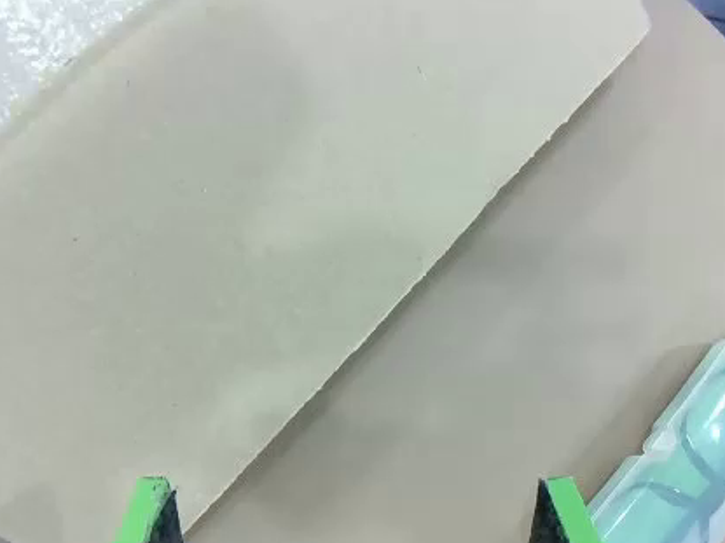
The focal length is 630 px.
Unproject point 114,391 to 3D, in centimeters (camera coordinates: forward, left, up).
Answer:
(17.3, 7.3, -3.4)

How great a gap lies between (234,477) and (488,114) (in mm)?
159

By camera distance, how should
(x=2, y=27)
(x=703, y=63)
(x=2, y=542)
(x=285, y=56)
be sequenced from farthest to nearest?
(x=703, y=63)
(x=2, y=27)
(x=2, y=542)
(x=285, y=56)

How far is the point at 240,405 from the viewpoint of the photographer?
199mm

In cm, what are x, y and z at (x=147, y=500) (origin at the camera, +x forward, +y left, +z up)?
(12.4, 4.7, -4.8)

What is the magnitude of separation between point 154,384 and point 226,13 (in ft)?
0.36

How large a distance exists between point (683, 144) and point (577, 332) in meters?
0.12

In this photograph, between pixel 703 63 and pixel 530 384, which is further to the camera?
pixel 703 63

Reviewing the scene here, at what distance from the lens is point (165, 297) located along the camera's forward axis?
17.5cm

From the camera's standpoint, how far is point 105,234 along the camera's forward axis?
0.528ft

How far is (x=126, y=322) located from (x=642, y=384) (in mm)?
220

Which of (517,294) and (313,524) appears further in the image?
(517,294)

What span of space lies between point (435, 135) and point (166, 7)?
0.10 meters

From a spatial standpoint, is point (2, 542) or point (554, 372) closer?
point (2, 542)

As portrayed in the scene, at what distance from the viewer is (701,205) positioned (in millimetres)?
292

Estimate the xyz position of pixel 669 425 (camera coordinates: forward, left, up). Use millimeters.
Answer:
(253, -137, -67)

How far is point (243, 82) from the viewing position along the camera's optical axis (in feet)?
0.57

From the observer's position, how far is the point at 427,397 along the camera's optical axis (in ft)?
0.81

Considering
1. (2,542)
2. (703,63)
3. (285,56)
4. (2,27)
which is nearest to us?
(285,56)

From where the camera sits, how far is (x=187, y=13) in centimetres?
15.9

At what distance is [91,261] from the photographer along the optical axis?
0.16m

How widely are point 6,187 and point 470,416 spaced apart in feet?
0.62

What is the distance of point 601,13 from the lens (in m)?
0.25
